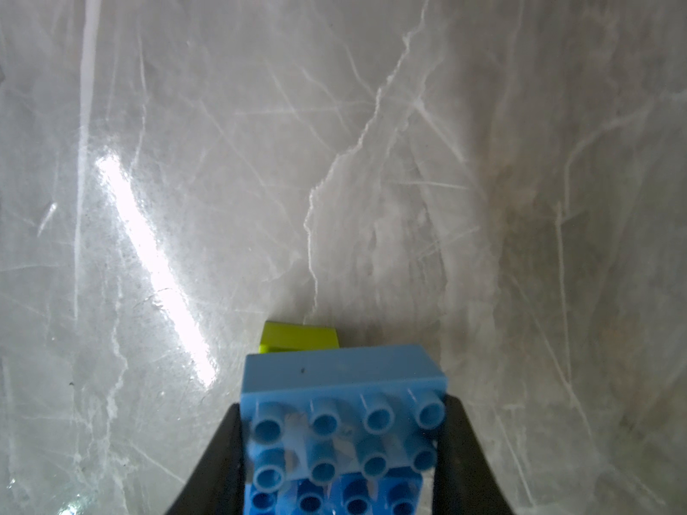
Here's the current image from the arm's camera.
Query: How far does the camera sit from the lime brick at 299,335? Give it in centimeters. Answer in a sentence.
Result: It's 12.0 centimeters away.
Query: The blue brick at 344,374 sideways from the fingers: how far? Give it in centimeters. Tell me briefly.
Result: 1.0 centimeters to the right.
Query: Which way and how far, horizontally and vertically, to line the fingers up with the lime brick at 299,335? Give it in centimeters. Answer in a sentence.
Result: Correction is 0.5 centimeters to the left and 0.7 centimeters up.
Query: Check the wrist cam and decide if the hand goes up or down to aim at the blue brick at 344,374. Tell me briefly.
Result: Up from the camera's view.
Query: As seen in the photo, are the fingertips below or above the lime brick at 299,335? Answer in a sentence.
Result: The fingertips appear below the lime brick at 299,335 in the photo.
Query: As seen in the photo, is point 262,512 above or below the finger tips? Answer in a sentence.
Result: Point 262,512 appears below the finger tips in the photo.
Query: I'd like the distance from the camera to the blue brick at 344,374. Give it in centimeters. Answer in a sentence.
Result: It's 8.9 centimeters away.
